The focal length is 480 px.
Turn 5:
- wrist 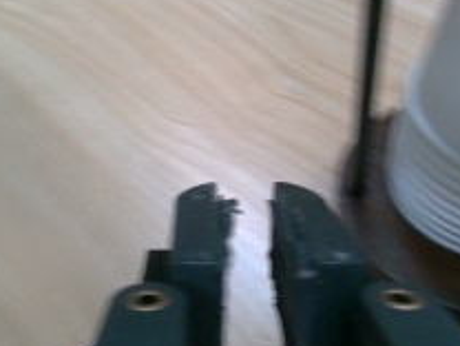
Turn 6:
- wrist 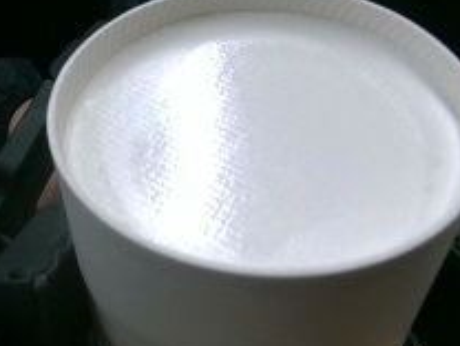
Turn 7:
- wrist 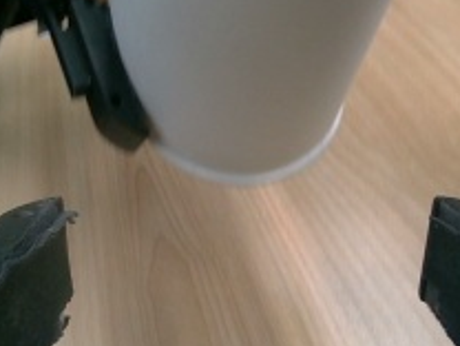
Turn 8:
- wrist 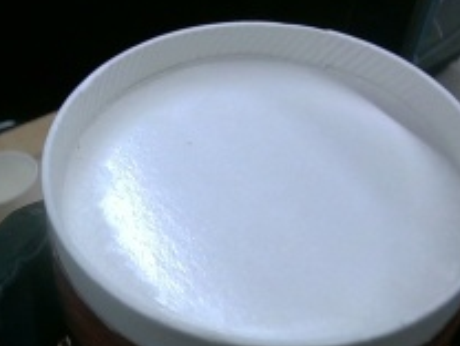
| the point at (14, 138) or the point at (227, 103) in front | The point at (227, 103) |
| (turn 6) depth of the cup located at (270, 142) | 7.0 cm |
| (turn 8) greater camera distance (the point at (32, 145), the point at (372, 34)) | The point at (372, 34) |
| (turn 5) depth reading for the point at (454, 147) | 15.1 cm |
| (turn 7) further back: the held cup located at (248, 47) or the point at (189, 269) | The point at (189, 269) |
